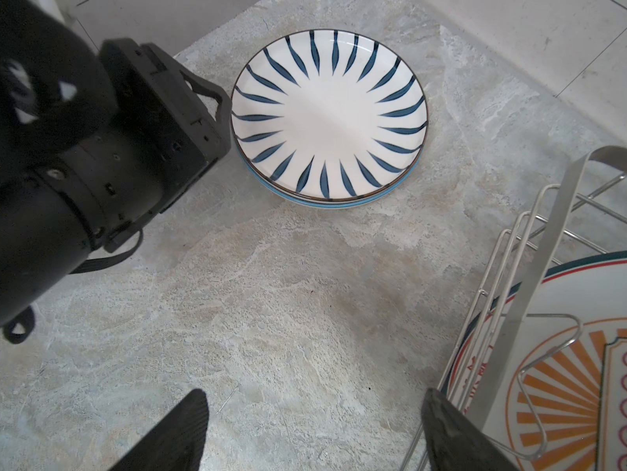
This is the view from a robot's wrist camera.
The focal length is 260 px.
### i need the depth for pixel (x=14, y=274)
around 9.3 cm

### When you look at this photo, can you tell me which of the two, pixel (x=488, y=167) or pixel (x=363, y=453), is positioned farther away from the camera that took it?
pixel (x=488, y=167)

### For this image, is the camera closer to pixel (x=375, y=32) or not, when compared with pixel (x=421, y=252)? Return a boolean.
false

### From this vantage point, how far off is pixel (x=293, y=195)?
around 24.5 cm

